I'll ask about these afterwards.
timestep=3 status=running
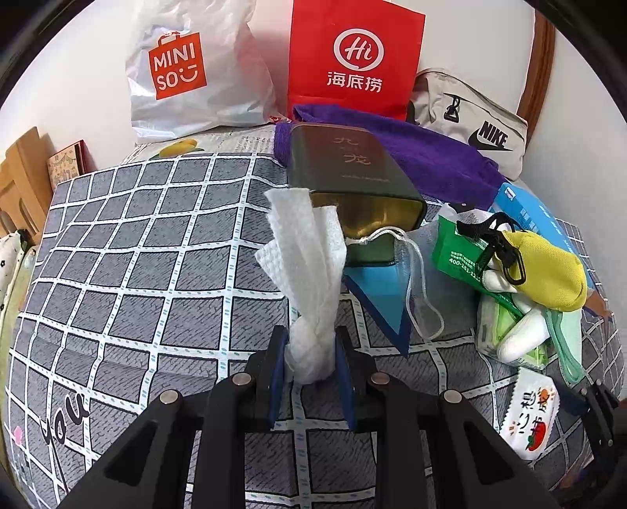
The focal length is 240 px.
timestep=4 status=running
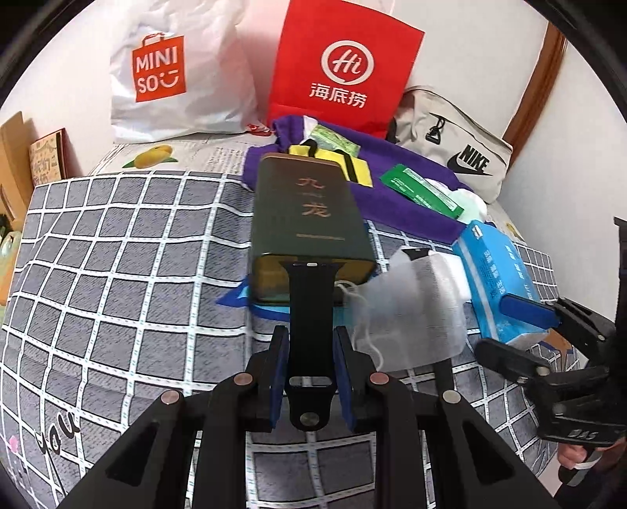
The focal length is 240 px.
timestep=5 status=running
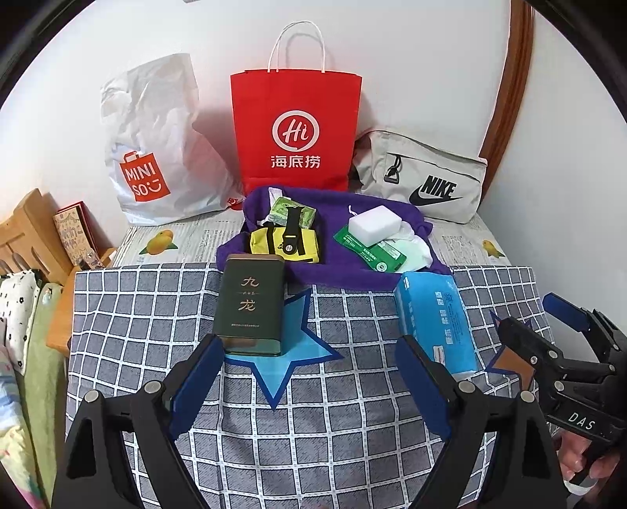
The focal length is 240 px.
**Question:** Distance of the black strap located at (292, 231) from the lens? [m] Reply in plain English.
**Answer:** It's 0.389 m away.

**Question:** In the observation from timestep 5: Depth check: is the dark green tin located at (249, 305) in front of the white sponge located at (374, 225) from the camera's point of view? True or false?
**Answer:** true

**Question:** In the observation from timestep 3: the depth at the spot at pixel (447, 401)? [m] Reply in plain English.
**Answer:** The depth is 0.062 m.

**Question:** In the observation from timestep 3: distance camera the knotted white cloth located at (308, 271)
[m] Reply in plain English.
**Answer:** The knotted white cloth located at (308, 271) sits about 0.097 m away.

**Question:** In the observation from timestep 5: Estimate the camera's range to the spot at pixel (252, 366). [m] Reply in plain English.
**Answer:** It's 0.282 m away.

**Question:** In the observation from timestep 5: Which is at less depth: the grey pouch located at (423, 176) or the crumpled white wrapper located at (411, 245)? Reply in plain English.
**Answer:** The crumpled white wrapper is closer to the camera.

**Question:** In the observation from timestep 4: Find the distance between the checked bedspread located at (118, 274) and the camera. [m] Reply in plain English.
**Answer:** Close to 0.155 m.

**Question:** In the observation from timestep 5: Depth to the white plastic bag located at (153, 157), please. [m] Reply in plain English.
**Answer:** Roughly 0.294 m from the viewpoint.

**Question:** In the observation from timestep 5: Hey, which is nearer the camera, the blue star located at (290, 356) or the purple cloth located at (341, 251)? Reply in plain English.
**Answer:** Looks like the blue star.

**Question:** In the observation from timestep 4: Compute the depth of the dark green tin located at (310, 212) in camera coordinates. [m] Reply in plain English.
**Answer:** I'd say 0.156 m.

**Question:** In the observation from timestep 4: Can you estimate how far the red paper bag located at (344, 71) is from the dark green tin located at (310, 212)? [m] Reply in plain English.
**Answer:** approx 0.320 m

